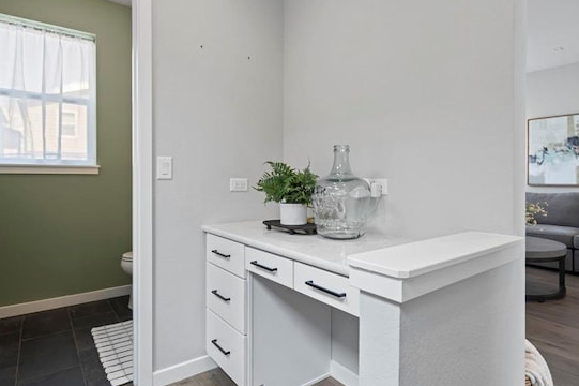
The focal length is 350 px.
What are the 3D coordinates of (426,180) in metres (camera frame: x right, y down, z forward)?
(0.62, -0.06, 1.56)

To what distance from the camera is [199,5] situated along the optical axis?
2037 millimetres

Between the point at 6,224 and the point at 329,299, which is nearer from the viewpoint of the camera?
the point at 329,299

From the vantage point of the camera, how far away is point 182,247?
2.03m

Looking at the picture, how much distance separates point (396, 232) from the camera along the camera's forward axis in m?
1.71

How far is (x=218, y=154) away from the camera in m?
2.16

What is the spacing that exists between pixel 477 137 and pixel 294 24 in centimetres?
151

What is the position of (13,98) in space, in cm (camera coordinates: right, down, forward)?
(-221, -76, 282)

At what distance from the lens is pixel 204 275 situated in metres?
2.11

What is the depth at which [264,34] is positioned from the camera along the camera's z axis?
2.33 meters

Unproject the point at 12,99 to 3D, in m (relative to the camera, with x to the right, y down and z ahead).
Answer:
(-2.22, -0.75, 2.82)

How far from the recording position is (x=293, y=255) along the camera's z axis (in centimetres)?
137

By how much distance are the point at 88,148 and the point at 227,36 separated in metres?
1.84

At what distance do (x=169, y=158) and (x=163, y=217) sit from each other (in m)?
0.33

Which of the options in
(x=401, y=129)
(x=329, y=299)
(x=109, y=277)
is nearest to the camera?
(x=329, y=299)

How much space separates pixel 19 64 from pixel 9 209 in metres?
1.16

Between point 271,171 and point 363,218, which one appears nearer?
point 363,218

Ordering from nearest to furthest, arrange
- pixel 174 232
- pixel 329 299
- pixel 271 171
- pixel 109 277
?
1. pixel 329 299
2. pixel 174 232
3. pixel 271 171
4. pixel 109 277

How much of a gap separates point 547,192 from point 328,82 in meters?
4.72

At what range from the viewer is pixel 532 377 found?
4.53 feet

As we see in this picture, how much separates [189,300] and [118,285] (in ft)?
5.47

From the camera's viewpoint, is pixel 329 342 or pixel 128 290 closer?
pixel 329 342

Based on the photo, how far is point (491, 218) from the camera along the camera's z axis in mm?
1329
